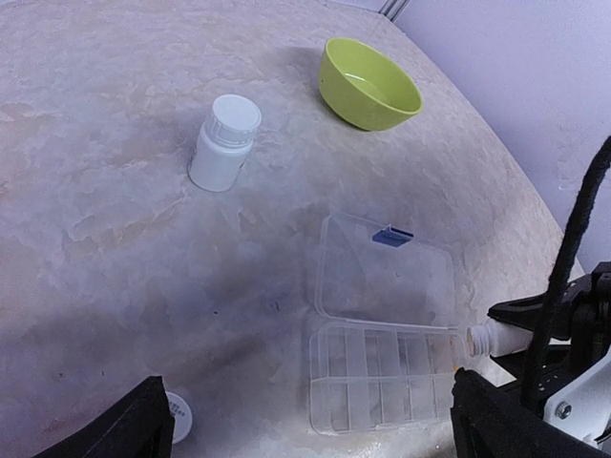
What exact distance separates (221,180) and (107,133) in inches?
3.53

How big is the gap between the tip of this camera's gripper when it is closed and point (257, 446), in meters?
0.085

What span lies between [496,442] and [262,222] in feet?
0.593

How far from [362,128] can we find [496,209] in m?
0.218

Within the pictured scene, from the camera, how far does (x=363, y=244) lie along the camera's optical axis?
24.8cm

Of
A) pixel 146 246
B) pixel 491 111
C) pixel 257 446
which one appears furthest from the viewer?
pixel 491 111

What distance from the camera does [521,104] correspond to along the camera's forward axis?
54.4 centimetres

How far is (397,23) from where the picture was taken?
2.217ft

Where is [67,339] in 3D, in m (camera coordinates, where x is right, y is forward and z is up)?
(-0.118, 0.131, -0.054)

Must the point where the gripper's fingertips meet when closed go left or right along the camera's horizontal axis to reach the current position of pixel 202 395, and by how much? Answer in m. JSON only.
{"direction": "left", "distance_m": 0.053}

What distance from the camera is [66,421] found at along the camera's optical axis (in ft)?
0.367

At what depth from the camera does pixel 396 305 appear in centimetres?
23.4

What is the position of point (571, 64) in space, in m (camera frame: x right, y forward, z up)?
(0.493, 0.437, 0.308)

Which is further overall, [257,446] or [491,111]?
[491,111]

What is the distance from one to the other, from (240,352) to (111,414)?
106 mm

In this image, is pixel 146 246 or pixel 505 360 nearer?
pixel 146 246

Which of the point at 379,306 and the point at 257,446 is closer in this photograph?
the point at 257,446

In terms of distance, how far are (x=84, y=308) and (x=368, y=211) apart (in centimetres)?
21.3

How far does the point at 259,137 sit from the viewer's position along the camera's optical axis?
10.00 inches

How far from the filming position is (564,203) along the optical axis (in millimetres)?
538

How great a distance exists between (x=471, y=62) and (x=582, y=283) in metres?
0.600

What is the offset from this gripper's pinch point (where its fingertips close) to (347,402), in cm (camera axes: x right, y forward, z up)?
(2.3, 8.7, -5.2)

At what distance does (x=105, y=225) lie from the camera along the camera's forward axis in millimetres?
168

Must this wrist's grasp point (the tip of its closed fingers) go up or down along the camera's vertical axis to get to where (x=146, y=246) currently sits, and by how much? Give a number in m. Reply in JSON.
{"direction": "up", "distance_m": 0.041}

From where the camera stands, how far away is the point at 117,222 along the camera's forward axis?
17.2 centimetres

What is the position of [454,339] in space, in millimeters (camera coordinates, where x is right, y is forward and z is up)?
(120, 245, -88)

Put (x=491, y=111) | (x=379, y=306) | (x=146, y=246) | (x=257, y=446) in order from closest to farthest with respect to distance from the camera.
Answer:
(x=257, y=446) → (x=146, y=246) → (x=379, y=306) → (x=491, y=111)
